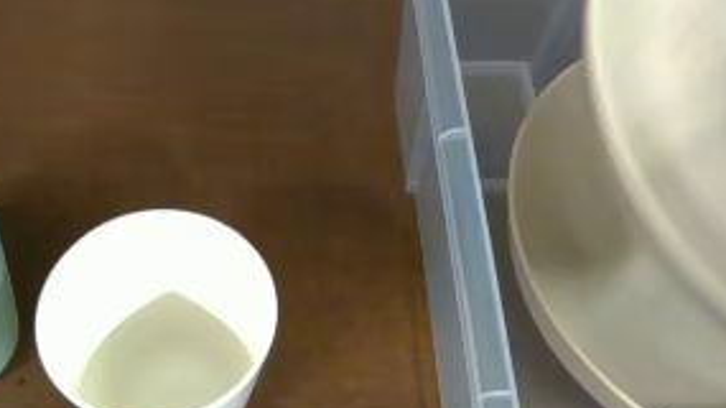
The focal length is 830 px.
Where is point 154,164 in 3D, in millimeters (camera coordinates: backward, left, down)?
(-394, 102, -19)

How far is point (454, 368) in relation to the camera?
0.344 meters

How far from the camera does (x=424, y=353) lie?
36.1 cm

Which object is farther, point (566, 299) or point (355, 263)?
point (355, 263)

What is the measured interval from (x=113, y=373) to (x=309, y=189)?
12.7cm

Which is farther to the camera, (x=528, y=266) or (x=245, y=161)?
(x=245, y=161)

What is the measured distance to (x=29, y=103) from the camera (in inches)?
15.94

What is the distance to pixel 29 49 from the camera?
0.423 metres

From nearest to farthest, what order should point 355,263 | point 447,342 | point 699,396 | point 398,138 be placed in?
1. point 699,396
2. point 447,342
3. point 355,263
4. point 398,138

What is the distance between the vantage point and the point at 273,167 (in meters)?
0.401

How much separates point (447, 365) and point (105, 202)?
0.172 metres

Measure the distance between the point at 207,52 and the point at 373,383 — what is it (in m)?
0.198

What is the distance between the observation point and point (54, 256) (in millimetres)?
362

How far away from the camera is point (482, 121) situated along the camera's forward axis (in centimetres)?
42.7

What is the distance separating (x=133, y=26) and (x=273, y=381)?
0.698 feet

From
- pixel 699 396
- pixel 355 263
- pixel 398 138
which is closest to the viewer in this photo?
pixel 699 396

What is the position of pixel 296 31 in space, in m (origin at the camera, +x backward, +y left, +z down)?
(-0.449, 0.037, -0.093)

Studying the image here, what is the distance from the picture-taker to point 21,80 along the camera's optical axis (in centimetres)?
41.2

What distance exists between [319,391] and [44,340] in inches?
4.99

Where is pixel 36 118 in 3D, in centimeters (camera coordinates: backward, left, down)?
(-40.1, 16.3, -4.3)

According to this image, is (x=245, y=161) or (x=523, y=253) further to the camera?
(x=245, y=161)

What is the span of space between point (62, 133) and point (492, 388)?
27.4cm

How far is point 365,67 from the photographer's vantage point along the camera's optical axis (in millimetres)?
441
